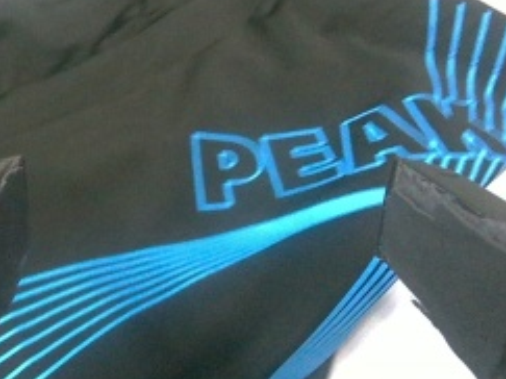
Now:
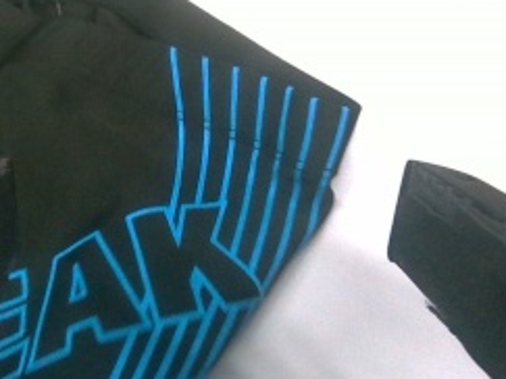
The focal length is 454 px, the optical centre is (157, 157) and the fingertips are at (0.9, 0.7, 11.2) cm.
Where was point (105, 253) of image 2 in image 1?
[389, 118]
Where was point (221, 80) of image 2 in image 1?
[472, 20]
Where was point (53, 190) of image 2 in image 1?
[331, 83]
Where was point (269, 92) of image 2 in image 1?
out of view
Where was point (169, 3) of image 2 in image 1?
out of view
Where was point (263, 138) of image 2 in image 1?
[504, 65]
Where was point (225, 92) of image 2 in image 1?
[474, 30]
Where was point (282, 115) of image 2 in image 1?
out of view
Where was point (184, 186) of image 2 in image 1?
[442, 88]
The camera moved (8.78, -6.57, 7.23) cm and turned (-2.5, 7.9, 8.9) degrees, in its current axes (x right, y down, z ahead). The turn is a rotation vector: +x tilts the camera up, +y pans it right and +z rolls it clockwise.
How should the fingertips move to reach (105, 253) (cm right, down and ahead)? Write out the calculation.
Same point in image 1: (389, 118)
Lens distortion: small
With the camera's turn undone = (389, 118) rotated by (2.5, -7.9, -8.9) degrees = (307, 72)
Shift in x = 307 − 105 = 202 px
Pixels from centre = 307 − 157 = 150 px
Depth = (focal length × move right − pixels from centre × move ahead) ÷ shift = (454 × 8.78 − 150 × 7.23) ÷ 202 = (3986.12 − 1084.5) ÷ 202 = 2901.62 ÷ 202 = 14.4 cm
Right of the camera = (x − centre x) × depth ÷ focal length = (105 − 157) × 14.4 ÷ 454 = -1.6 cm
Down from the camera = (y − centre y) × depth ÷ focal length = (253 − 157) × 14.4 ÷ 454 = 3.0 cm
Offset = (right, down, depth) − fingertips = (-1.6, 3.0, 14.4) − (0.9, 0.7, 11.2) = (-2.5, 2.3, 3.2) cm
Would closing now pinch that exact spot? no
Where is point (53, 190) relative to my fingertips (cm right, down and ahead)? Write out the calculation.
Same point in image 1: (331, 83)
Lens distortion: small
With the camera's turn undone = (331, 83) rotated by (2.5, -7.9, -8.9) degrees = (249, 45)
Shift in x = 249 − 53 = 196 px
Pixels from centre = 249 − 157 = 92 px
Depth = (focal length × move right − pixels from centre × move ahead) ÷ shift = (454 × 8.78 − 92 × 7.23) ÷ 196 = (3986.12 − 665.16) ÷ 196 = 3320.96 ÷ 196 = 16.9 cm
Right of the camera = (x − centre x) × depth ÷ focal length = (53 − 157) × 16.9 ÷ 454 = -3.9 cm
Down from the camera = (y − centre y) × depth ÷ focal length = (190 − 157) × 16.9 ÷ 454 = 1.2 cm
Offset = (right, down, depth) − fingertips = (-3.9, 1.2, 16.9) − (0.9, 0.7, 11.2) = (-4.8, 0.5, 5.7) cm
Would closing now pinch that exact spot? no
